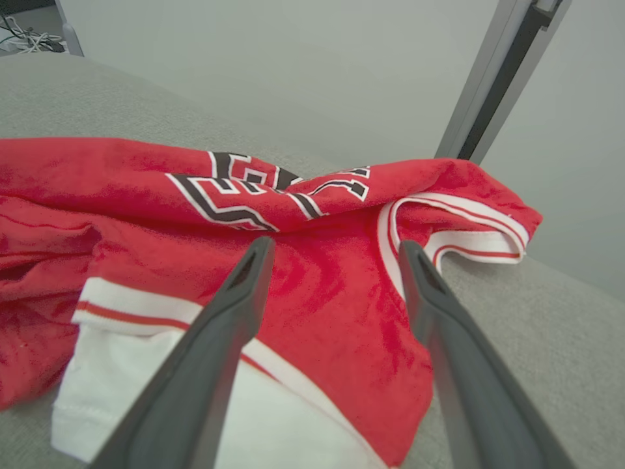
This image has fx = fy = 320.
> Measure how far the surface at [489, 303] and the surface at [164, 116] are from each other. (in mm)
373 millimeters
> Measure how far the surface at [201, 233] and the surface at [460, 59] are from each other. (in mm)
410 millimeters
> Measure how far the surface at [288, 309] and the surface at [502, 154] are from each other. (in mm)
423 millimeters
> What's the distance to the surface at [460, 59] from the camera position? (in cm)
41.0 centimeters
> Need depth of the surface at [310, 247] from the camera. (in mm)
233 millimeters
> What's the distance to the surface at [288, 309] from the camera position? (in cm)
19.9 centimeters
